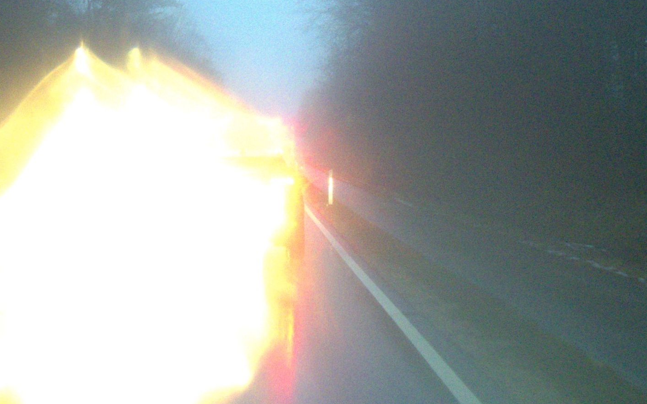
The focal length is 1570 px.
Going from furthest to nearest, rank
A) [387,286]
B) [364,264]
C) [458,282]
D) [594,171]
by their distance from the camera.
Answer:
1. [594,171]
2. [364,264]
3. [458,282]
4. [387,286]

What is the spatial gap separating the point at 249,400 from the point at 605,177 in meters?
22.4

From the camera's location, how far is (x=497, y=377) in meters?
11.0

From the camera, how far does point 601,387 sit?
424 inches

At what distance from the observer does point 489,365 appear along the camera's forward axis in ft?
39.5

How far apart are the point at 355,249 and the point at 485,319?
625 centimetres

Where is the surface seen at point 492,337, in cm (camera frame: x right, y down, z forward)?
(144, 115, 1349)

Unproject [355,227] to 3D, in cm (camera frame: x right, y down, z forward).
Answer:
(42, 34, 2108)

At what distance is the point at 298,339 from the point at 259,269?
1.08m

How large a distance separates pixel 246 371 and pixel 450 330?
7.20 m

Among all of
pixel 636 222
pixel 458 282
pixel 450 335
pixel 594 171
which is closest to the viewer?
pixel 450 335

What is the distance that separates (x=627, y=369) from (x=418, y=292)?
6174 mm

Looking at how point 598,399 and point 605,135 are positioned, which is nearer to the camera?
point 598,399

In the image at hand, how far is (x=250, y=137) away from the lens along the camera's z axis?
828 inches

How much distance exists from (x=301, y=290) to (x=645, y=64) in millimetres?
26227

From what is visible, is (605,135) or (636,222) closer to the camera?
(636,222)

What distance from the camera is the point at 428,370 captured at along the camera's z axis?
11.4 metres

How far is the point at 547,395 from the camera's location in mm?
10302

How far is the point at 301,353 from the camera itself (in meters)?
21.0

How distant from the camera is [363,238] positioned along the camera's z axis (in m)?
21.0

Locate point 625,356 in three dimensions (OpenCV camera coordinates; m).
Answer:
(2.37, 1.20, 12.46)

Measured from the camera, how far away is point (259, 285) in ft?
69.2

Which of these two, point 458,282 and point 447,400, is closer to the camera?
point 447,400
